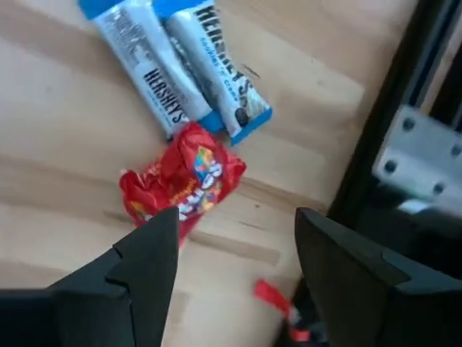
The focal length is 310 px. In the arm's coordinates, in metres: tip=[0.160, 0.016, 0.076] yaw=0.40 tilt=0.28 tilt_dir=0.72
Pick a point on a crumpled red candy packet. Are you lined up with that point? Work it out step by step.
Crumpled red candy packet: at (184, 183)
Going straight down, the gripper lands at: (204, 175)
Gap right in the picture ≈ -0.010 m
Gap up in the picture ≈ -0.004 m
Picture right, in the arm's axes = (cos(yaw), sin(yaw)) = (cos(0.40), sin(0.40)) = (0.921, 0.389)
Picture up, in the arm's axes = (-sin(yaw), cos(yaw)) = (-0.389, 0.921)
Move = gap right × picture right + gap up × picture up = -0.010 × (0.921, 0.389) + (-0.004) × (-0.389, 0.921) = (-0.008, -0.008) m
Target = tip + move = (0.160, 0.016) + (-0.008, -0.008) = (0.152, 0.008) m
Distance to move = √((-0.008)² + (-0.008)²) = 0.011 m
Lined up (within 0.02 m)? 0.011 < 0.02, so yes
